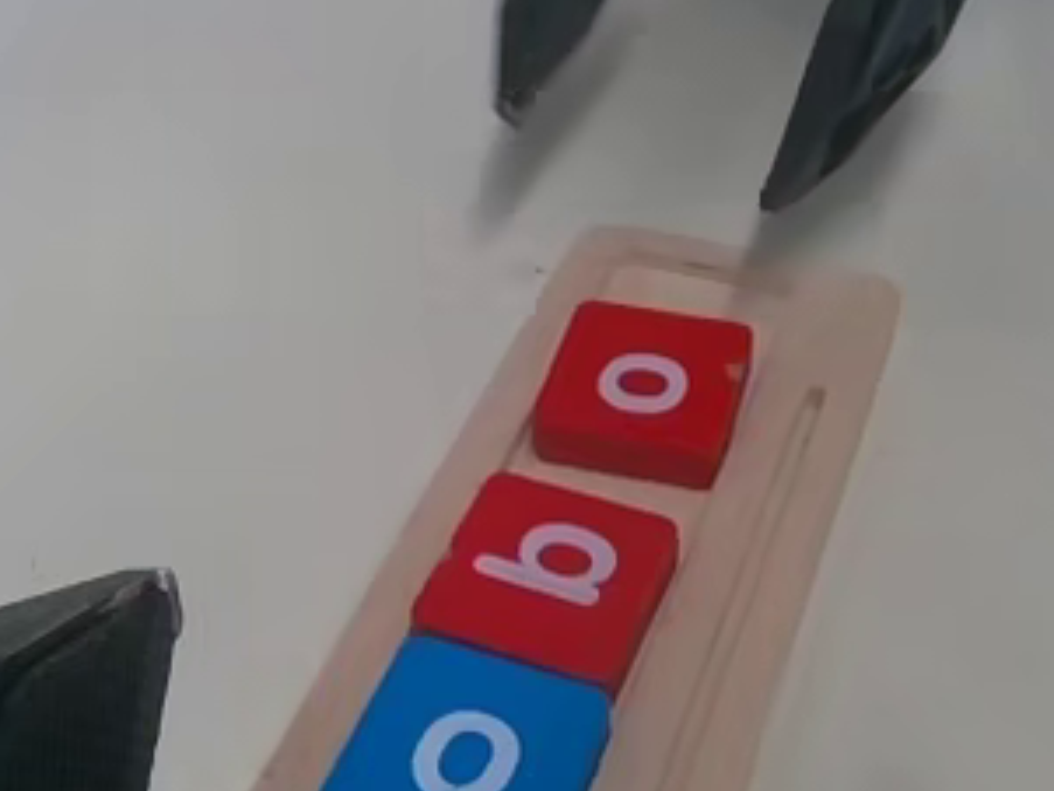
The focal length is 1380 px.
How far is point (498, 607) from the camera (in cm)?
19.3
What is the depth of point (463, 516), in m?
0.20
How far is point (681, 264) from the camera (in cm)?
25.0
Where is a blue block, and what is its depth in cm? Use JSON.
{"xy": [470, 761], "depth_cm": 17.7}
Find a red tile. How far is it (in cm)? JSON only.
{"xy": [649, 379], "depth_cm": 22.1}
